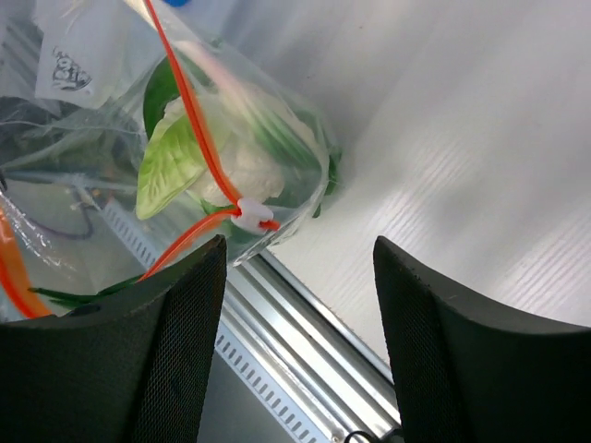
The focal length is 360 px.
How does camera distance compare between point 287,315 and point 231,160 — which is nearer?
point 231,160

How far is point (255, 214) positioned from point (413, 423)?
4.97 inches

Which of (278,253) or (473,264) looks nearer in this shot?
(473,264)

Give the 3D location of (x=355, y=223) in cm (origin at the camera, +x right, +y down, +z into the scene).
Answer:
(5.6, 2.5, 36.1)

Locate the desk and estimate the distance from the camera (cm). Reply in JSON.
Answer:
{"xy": [480, 138], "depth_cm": 30.3}

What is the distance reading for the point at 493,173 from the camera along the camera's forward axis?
30.0 cm

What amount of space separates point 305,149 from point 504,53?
0.19 meters

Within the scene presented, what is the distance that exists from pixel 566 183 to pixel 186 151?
28.0 centimetres

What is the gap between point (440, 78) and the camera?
1.035 feet

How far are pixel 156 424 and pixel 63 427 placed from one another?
36 mm

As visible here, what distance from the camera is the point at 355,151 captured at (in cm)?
35.6

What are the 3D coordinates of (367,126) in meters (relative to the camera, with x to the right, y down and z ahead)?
(0.064, -0.068, 0.349)

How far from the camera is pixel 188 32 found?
213 mm

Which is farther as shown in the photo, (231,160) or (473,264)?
(473,264)

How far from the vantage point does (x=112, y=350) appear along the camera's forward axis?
0.07 metres

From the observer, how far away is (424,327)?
98mm

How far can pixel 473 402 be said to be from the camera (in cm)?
6.8

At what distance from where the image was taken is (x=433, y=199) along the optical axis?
323 millimetres
